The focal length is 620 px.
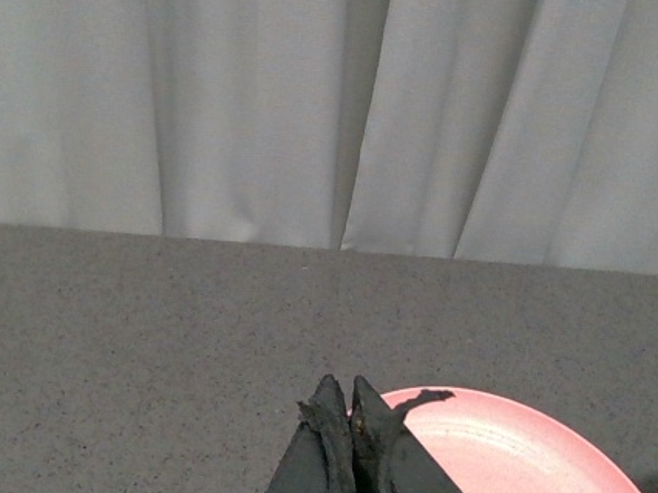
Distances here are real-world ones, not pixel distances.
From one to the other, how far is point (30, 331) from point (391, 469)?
525mm

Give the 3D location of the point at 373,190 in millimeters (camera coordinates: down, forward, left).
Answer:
(-57, 656, -45)

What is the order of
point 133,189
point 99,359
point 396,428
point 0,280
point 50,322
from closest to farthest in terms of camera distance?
point 396,428
point 99,359
point 50,322
point 0,280
point 133,189

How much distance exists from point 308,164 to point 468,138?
0.163m

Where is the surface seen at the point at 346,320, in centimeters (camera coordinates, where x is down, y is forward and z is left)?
(7.0, 58.2, -1.6)

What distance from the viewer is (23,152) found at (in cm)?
63.4

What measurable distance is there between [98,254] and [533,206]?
46.0cm

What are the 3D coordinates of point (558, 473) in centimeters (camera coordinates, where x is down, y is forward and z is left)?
(15.9, 43.5, -16.0)

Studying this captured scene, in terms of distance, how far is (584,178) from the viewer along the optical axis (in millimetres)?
662

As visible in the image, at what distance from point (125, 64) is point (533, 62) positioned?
37.7 centimetres

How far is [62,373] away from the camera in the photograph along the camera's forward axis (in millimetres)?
483

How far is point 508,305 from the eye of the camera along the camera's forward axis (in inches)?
25.10

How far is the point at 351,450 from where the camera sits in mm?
82

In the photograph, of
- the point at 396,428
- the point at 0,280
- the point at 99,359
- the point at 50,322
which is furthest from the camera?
the point at 0,280

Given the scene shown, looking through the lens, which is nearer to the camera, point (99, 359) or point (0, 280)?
point (99, 359)

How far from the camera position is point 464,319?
60.7cm

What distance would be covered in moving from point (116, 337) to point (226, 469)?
6.94 inches

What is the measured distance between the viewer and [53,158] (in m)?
0.638

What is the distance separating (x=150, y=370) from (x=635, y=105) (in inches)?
20.21

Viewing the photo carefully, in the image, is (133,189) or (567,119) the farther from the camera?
(133,189)

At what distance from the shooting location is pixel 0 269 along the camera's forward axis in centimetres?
59.7

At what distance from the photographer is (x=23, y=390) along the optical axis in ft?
1.516

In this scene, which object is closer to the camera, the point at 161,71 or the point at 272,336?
the point at 272,336
